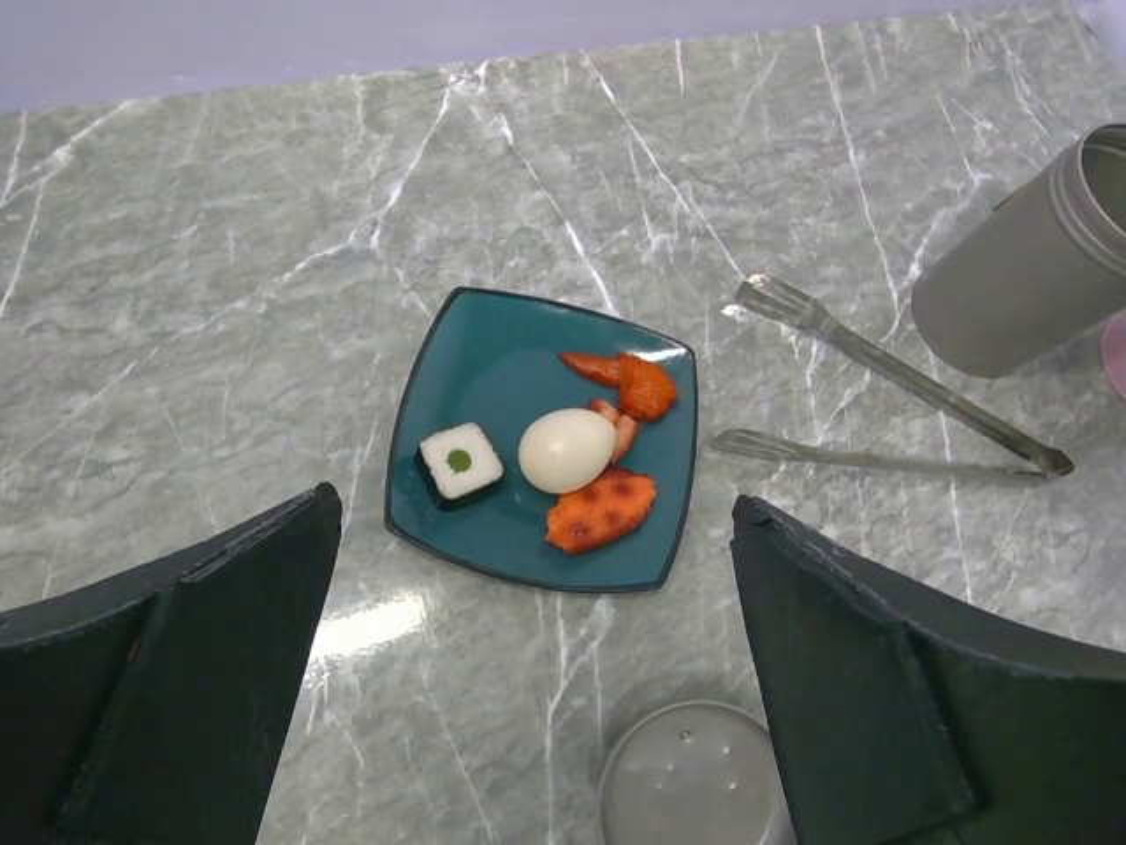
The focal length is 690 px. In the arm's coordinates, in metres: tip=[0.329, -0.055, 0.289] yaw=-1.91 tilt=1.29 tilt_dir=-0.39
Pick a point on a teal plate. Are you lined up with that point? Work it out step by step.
Teal plate: pixel (486, 370)
Spot straight below the gripper: (472, 643)
Offset right in the image ≈ -0.002 m
Offset up in the image ≈ 0.167 m
Image right, in the arm's axes = (cos(yaw), sin(yaw)) = (cos(-1.91), sin(-1.91)) = (-0.333, -0.943)
Image up, in the arm's axes = (-sin(yaw), cos(yaw)) = (0.943, -0.333)
Move = offset right · image right + offset up · image up = -0.002 · (-0.333, -0.943) + 0.167 · (0.943, -0.333) = (0.158, -0.054) m
Goal = tip + move = (0.329, -0.055) + (0.158, -0.054) = (0.487, -0.109) m
Length of the move = √(0.158² + (-0.054)²) = 0.167 m
Lined up (within 0.02 m)? 0.167 ≥ 0.02, so no
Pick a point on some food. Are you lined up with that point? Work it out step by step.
Food: pixel (460, 458)
Spot straight below the gripper: (472, 643)
Offset right in the image ≈ -0.015 m
Offset up in the image ≈ 0.099 m
Image right, in the arm's axes = (cos(yaw), sin(yaw)) = (cos(-1.91), sin(-1.91)) = (-0.333, -0.943)
Image up, in the arm's axes = (-sin(yaw), cos(yaw)) = (0.943, -0.333)
Move = offset right · image right + offset up · image up = -0.015 · (-0.333, -0.943) + 0.099 · (0.943, -0.333) = (0.098, -0.019) m
Goal = tip + move = (0.329, -0.055) + (0.098, -0.019) = (0.427, -0.074) m
Length of the move = √(0.098² + (-0.019)²) = 0.100 m
Lined up (within 0.02 m)? 0.100 ≥ 0.02, so no
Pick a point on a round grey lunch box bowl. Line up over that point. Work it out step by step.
Round grey lunch box bowl: pixel (690, 778)
Spot straight below the gripper: (472, 643)
Offset right in the image ≈ 0.126 m
Offset up in the image ≈ -0.071 m
Image right, in the arm's axes = (cos(yaw), sin(yaw)) = (cos(-1.91), sin(-1.91)) = (-0.333, -0.943)
Image up, in the arm's axes = (-sin(yaw), cos(yaw)) = (0.943, -0.333)
Move = offset right · image right + offset up · image up = 0.126 · (-0.333, -0.943) + (-0.071) · (0.943, -0.333) = (-0.109, -0.095) m
Goal = tip + move = (0.329, -0.055) + (-0.109, -0.095) = (0.220, -0.150) m
Length of the move = √((-0.109)² + (-0.095)²) = 0.145 m
Lined up before moving (within 0.02 m)? 0.145 ≥ 0.02, so no
